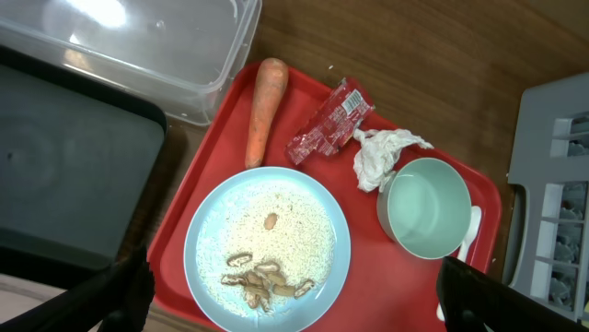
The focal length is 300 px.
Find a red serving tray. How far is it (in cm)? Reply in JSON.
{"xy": [387, 300], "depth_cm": 37.7}
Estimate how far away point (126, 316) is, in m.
0.083
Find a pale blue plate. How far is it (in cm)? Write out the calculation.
Position in the image: (306, 309)
Endpoints: (184, 249), (350, 249)
Apparent size = 350 - 184 = 166 px
Real size ≈ 18.7 cm
Distance from the camera = focal length × real size / apparent size = 300 × 18.7 / 166 = 33.8 cm
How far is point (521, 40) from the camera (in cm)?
49.6
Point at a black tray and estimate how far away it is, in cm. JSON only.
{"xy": [83, 132], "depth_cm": 31.0}
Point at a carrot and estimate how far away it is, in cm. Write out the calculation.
Position in the image: (272, 72)
Endpoints: (254, 167), (276, 59)
Apparent size = √((276 - 254)² + (167 - 59)²) = 110 px
Real size ≈ 12.2 cm
Distance from the camera = focal length × real size / apparent size = 300 × 12.2 / 110 = 33.3 cm
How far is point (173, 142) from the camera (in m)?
0.335
